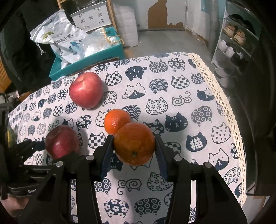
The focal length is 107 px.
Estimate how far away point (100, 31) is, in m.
0.293
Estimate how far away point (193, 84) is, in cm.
19.3
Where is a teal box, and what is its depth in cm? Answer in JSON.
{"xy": [90, 58], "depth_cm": 35.1}
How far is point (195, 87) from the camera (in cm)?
18.9
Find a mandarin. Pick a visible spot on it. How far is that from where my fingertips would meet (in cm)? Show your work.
Where the fingertips would meet: pixel (134, 141), depth ≈ 12.9 cm
Mandarin: pixel (116, 121), depth ≈ 15.6 cm
Ahead = object depth - fingertip depth = 15.6 - 12.9 = 2.7 cm
Right of the fingertips ≈ -2.7 cm
Down from the fingertips ≈ -2.1 cm
Straight-line distance = √(ahead² + right² + down²) = √(2.7² + (-2.7)² + (-2.1)²) = 4.4 cm
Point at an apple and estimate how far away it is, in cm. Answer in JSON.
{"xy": [85, 90], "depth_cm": 17.0}
